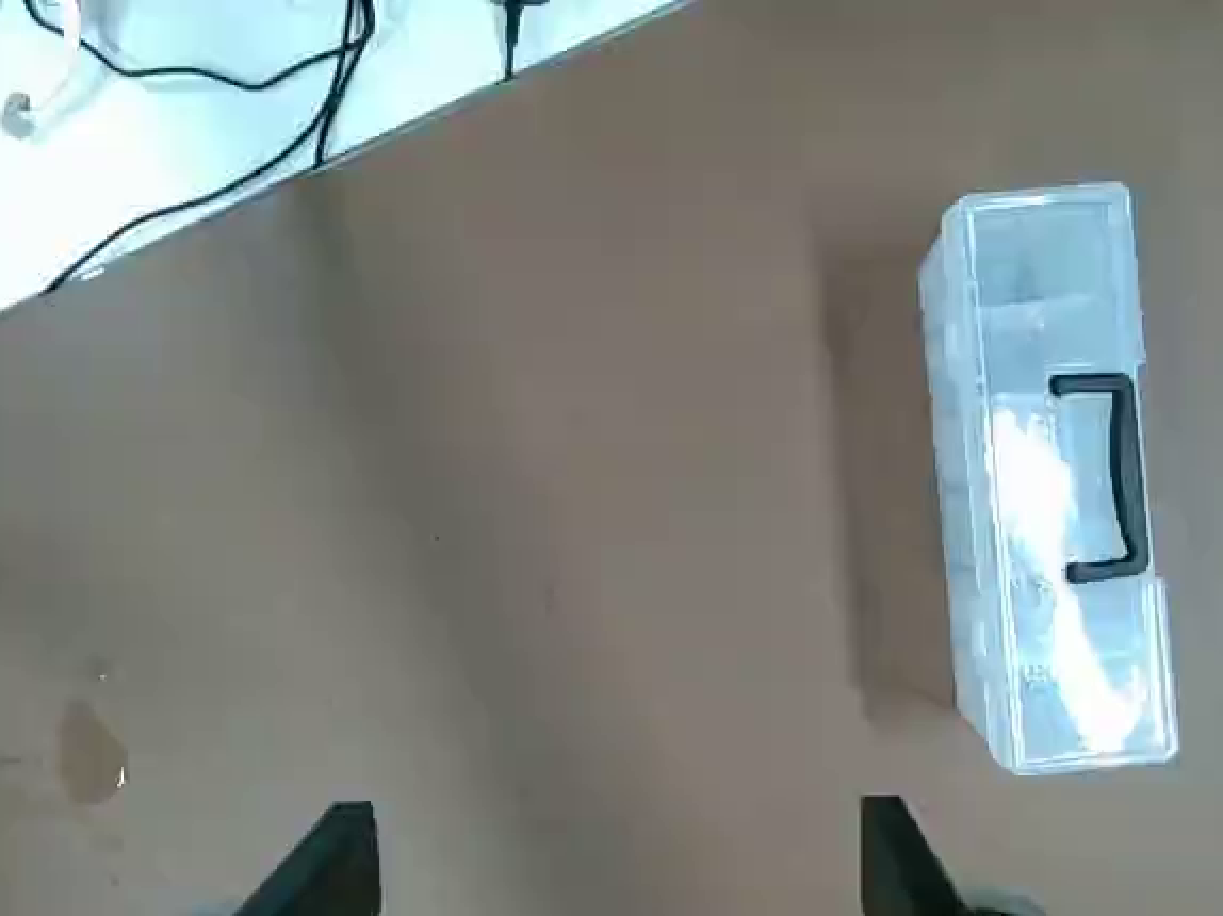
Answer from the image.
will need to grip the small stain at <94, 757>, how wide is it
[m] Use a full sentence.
To fit around the small stain at <94, 757>, the fingers should spread 0.056 m.
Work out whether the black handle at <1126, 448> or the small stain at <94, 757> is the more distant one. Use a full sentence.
Seen from the camera, of the black handle at <1126, 448> and the small stain at <94, 757> the further one is the small stain.
